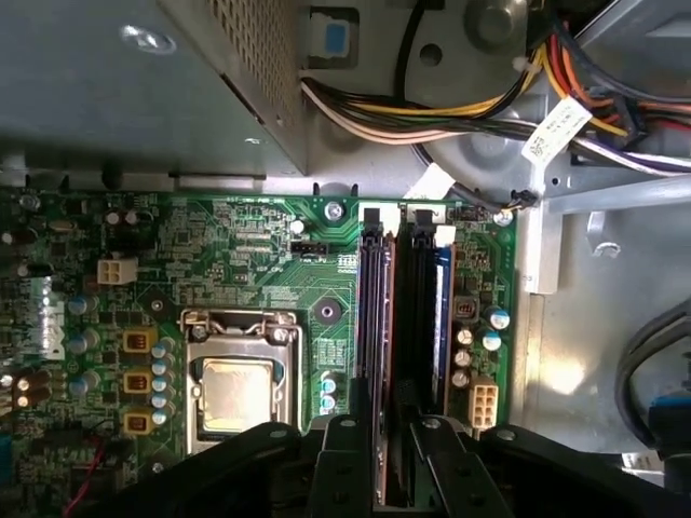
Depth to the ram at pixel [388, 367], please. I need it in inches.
6.2 in.

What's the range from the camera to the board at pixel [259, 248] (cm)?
18.4 cm.

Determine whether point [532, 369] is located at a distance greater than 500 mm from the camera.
No.

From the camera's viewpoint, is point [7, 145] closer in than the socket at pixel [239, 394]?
Yes.

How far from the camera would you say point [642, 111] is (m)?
0.169 m.

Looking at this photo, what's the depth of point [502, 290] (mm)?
185 mm.

